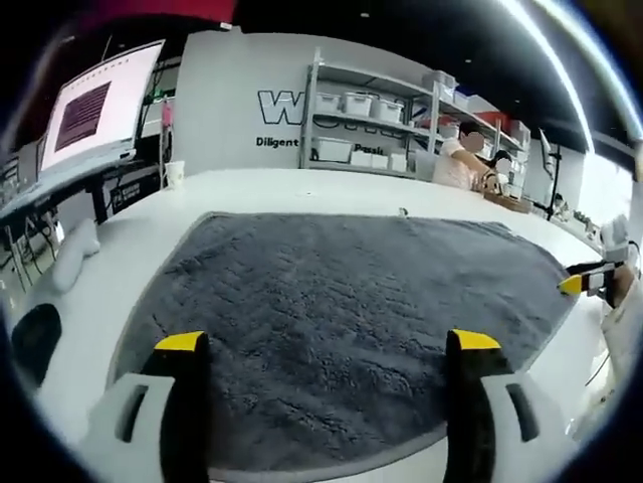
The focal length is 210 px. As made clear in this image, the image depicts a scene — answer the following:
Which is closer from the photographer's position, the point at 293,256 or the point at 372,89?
the point at 293,256

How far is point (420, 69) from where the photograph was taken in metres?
2.27

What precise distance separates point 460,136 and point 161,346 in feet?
6.04

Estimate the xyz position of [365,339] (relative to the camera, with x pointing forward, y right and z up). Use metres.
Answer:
(0.129, 0.026, -0.065)

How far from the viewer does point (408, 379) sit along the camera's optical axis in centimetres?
9.9

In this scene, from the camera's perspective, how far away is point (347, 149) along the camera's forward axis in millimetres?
2308

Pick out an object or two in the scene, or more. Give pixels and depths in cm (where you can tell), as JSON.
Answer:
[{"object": "grey towel", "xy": [342, 322], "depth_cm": 14.3}, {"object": "monitor", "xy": [100, 106]}, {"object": "paper cup", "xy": [175, 174], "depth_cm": 50.8}]

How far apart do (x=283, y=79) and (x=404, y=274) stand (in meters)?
2.85

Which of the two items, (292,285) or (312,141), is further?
(312,141)

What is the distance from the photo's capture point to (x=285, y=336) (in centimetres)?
12.6

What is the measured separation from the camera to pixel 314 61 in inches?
62.41

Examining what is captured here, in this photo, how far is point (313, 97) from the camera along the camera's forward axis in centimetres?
176.7

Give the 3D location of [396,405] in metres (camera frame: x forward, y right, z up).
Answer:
(0.084, 0.038, -0.088)

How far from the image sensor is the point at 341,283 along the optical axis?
7.33 inches

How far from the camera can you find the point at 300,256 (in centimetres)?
22.2

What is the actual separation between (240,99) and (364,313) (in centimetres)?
282.7

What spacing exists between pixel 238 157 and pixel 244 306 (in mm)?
2673

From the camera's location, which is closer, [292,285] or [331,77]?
[292,285]
